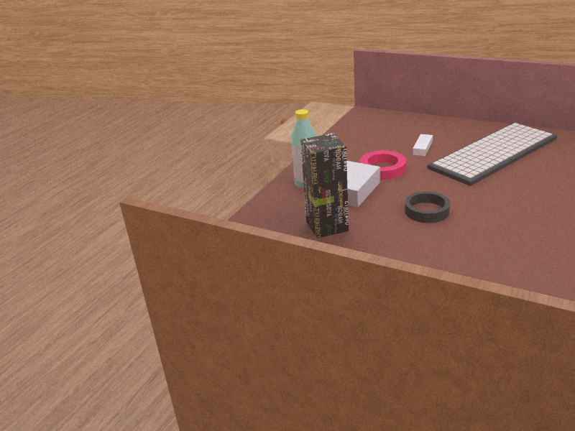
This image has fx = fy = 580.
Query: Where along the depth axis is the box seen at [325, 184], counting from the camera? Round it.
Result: 1.2 meters
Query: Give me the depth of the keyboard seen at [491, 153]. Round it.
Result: 1.5 meters
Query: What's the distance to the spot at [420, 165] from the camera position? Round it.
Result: 1.5 meters
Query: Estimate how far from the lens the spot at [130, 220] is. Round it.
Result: 1.0 meters
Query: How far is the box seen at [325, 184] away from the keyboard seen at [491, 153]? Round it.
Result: 0.5 meters
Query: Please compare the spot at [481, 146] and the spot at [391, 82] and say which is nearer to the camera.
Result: the spot at [481, 146]
